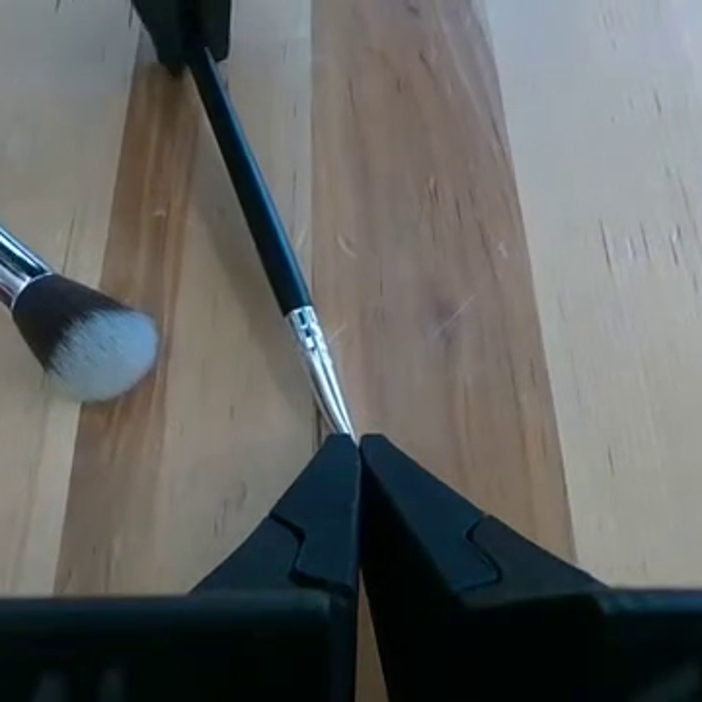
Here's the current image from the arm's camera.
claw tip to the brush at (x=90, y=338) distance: 2.0 inches
